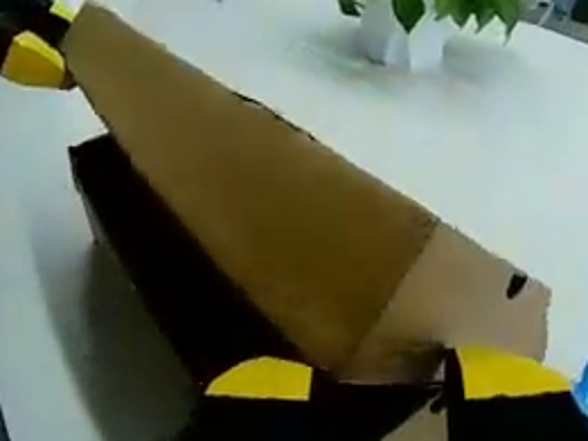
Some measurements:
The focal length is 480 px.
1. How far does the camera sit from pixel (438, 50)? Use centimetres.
Approximately 70.6 cm.
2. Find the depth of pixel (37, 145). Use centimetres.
Close to 50.7 cm.
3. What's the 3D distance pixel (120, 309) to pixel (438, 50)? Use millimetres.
That's roughly 623 mm.
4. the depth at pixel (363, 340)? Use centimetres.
9.1 cm, roughly.
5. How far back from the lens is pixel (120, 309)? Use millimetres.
The depth is 322 mm.
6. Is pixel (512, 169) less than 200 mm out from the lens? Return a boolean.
false
